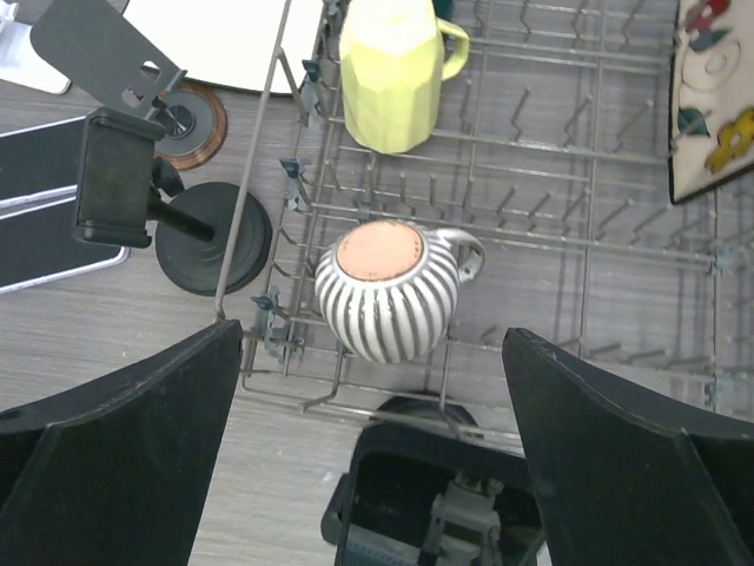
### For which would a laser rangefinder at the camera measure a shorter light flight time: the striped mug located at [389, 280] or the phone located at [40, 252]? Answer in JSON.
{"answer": "the striped mug"}

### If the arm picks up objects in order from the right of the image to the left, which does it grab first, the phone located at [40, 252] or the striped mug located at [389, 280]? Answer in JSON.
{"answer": "the striped mug"}

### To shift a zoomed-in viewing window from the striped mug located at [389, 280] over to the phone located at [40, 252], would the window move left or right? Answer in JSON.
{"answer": "left"}

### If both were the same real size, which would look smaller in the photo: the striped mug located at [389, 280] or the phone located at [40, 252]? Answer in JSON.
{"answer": "the phone"}

